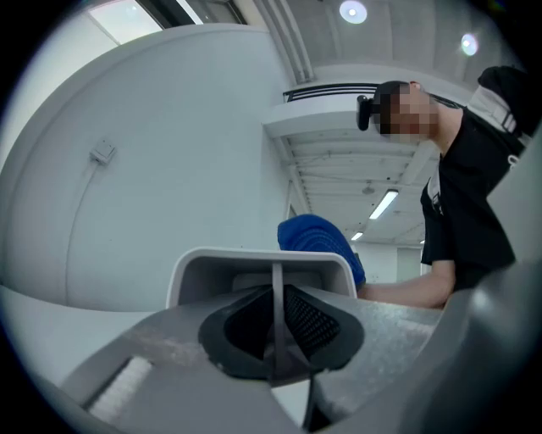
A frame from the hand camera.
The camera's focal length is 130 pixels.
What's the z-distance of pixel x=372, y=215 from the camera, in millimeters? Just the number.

2256

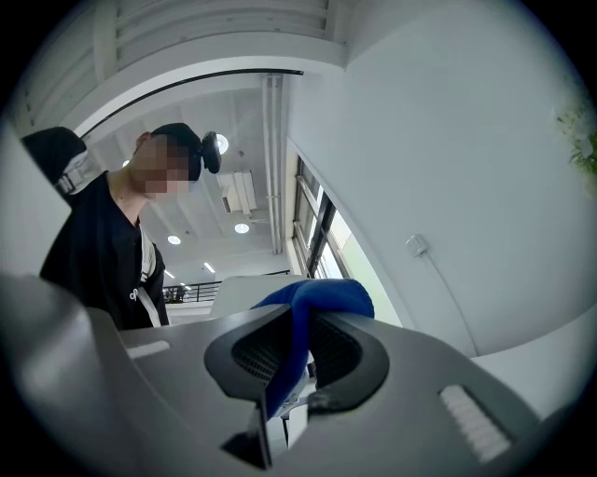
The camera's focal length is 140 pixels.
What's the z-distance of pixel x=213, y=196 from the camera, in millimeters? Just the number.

3983

